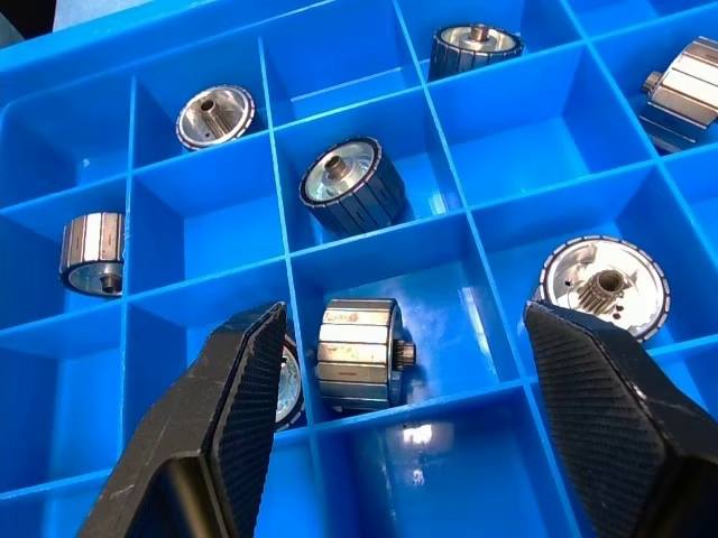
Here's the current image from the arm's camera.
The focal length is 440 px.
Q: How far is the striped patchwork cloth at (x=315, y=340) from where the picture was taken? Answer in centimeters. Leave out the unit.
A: Not in frame.
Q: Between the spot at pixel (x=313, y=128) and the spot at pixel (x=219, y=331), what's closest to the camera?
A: spot at pixel (x=219, y=331)
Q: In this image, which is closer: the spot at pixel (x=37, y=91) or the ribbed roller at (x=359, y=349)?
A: ribbed roller at (x=359, y=349)
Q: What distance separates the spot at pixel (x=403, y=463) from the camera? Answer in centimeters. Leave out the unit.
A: 13.8
